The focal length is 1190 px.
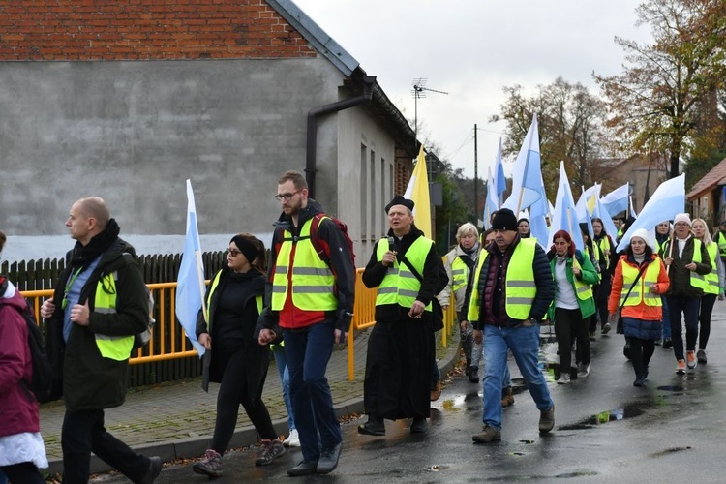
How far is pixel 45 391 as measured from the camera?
5.76m

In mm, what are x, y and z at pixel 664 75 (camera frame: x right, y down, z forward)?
(13458, -7409, 53188)

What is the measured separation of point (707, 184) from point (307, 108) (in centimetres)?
5987

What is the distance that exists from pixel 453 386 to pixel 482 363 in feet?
6.97

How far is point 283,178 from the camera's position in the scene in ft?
25.3

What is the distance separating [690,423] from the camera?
9.36 m

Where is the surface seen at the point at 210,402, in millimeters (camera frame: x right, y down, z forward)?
(-1381, 1451, 10797)

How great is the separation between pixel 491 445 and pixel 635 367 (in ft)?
12.7

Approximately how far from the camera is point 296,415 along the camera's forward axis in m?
7.75

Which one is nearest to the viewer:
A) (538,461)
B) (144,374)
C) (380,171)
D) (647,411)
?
(538,461)

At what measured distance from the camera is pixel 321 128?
18156 millimetres

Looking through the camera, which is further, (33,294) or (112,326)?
(33,294)

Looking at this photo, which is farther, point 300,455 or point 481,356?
point 481,356

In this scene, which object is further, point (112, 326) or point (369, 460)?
point (369, 460)

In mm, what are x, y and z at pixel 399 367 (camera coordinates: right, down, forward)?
(282, 974, 9258)

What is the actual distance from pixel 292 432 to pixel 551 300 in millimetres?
2192

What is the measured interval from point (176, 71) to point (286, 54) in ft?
5.76

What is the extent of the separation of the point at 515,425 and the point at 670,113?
151 ft

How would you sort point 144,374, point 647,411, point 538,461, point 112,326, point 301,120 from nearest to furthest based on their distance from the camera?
point 112,326
point 538,461
point 647,411
point 144,374
point 301,120

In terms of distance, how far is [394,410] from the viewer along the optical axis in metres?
9.19

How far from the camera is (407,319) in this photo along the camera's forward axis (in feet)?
30.4

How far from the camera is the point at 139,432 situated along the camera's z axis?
9.12 m

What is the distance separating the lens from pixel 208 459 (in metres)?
7.70
